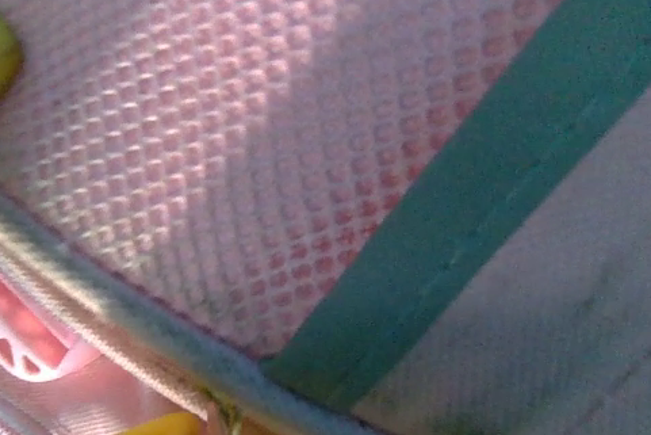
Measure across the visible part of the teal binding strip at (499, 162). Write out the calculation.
Real size ~ 1.2 cm
Opposite edges: (459, 127), (541, 200)
Apparent size = sqrt((541 - 459)**2 + (200 - 127)**2) = 110 px
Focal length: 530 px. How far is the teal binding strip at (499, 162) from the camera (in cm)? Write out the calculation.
Distance = focal length * real size / apparent size = 530 * 1.2 / 110 = 5.8 cm
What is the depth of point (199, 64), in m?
0.061
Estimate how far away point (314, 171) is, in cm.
6.1
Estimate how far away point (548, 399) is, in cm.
6.2
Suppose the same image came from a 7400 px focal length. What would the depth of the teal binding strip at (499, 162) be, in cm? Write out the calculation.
Distance = focal length * real size / apparent size = 7400 * 1.2 / 110 = 80.7 cm
